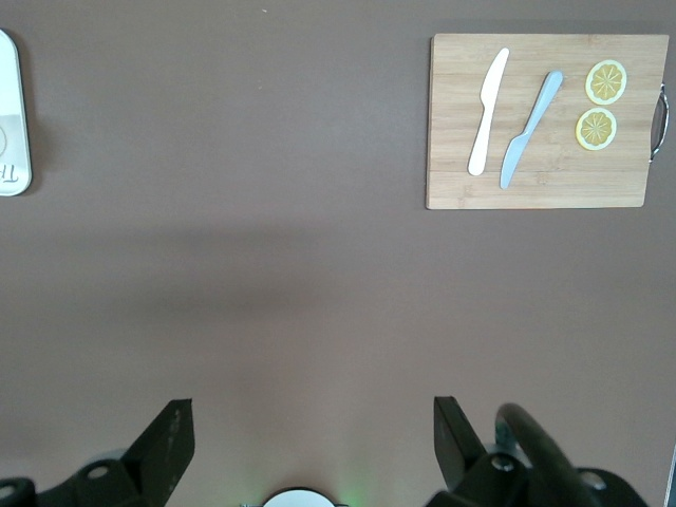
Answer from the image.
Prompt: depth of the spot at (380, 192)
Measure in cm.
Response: about 60.4 cm

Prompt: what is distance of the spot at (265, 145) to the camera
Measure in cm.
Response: about 58.3 cm

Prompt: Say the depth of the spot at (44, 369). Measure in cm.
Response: about 63.5 cm

